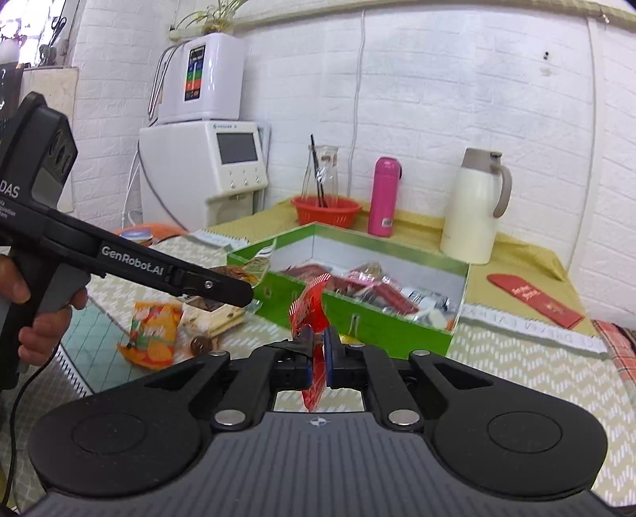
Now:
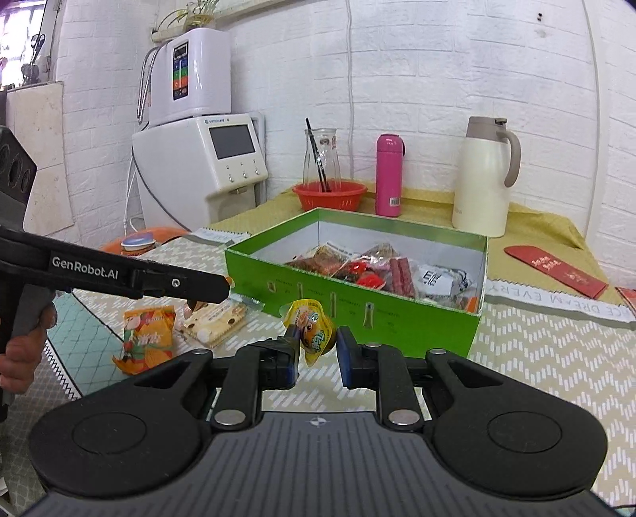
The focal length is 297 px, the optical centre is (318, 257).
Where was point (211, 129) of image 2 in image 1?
[218, 134]
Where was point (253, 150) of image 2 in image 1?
[255, 158]
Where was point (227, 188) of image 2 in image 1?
[228, 193]
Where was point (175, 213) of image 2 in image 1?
[174, 212]
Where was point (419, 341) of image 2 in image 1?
[398, 351]
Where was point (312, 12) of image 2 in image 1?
[327, 30]
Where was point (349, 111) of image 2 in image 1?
[352, 131]
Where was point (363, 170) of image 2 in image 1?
[359, 189]
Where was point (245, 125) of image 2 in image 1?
[251, 134]
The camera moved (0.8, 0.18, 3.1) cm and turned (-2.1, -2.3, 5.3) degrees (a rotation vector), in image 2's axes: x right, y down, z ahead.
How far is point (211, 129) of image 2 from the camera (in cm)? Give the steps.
Same point in image 1: (218, 134)
Lens distortion: too large to triangulate
Depth by eye ~ 70.5 cm
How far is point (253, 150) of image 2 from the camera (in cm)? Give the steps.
Same point in image 1: (255, 158)
Lens distortion: too large to triangulate
Depth by eye ~ 83.9 cm
